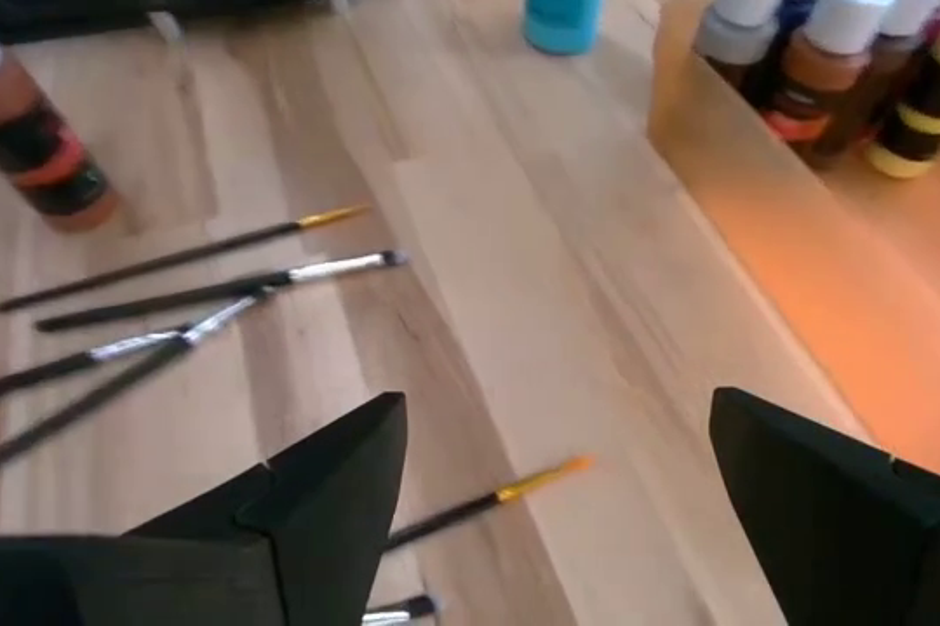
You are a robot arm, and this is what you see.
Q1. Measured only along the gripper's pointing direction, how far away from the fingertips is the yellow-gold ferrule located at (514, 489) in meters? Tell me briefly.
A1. 0.077 m ahead.

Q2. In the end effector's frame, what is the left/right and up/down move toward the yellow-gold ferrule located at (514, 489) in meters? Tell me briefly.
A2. Slide 0.011 m left and 0.080 m down.

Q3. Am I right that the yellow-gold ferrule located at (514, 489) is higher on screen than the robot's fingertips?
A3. No.

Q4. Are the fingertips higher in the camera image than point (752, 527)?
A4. Yes.

